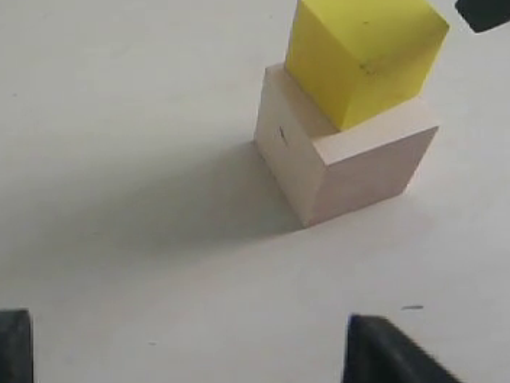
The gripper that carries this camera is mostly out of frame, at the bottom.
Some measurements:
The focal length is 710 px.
1. pointing at the yellow cube at (x=367, y=34): required horizontal and vertical move
(in inches)
right 3.7 inches; up 0.3 inches
2. Check the distance from my fingertips to the small wooden cube at (x=333, y=171). (in inches)
12.4 inches
3. Forward distance along the gripper's axis, fingertips to the yellow cube at (x=367, y=34) in inches?
11.2 inches
